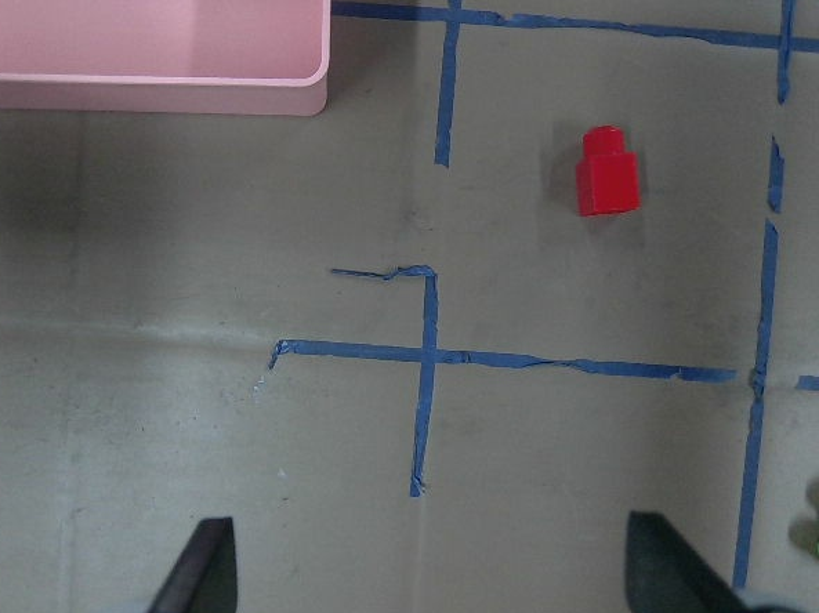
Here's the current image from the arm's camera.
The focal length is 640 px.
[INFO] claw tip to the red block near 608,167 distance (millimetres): 328
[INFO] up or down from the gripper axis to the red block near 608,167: up
